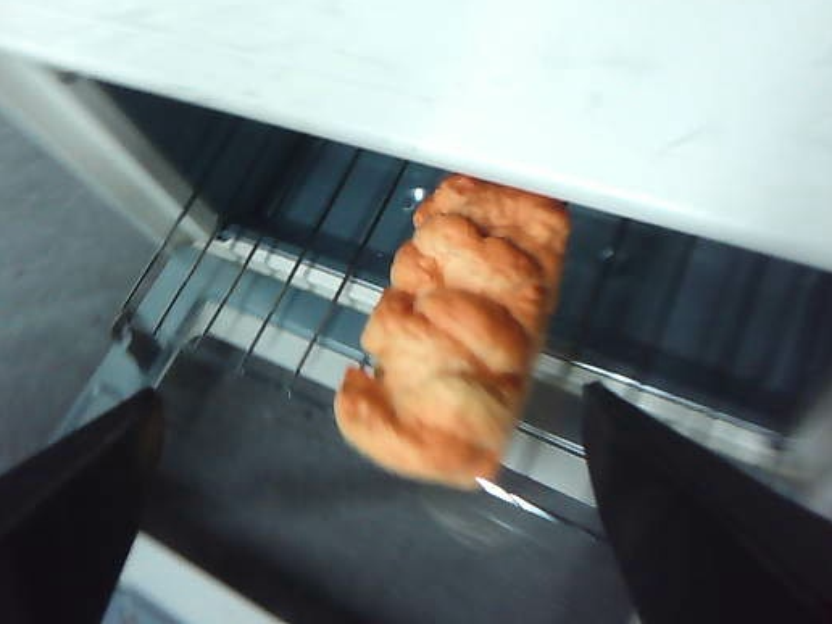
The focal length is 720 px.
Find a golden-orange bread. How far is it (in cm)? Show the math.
Location: (521, 216)
Edge pixels: (436, 190), (563, 250)
Apparent size = sqrt((563 - 436)^2 + (250 - 190)^2) = 140 px
Physical size: about 4.6 cm
Depth = focal length * physical size / apparent size = 720 * 4.6 / 140 = 23.7 cm
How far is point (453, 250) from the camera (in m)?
0.23
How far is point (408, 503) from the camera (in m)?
0.32
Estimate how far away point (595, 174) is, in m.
0.14
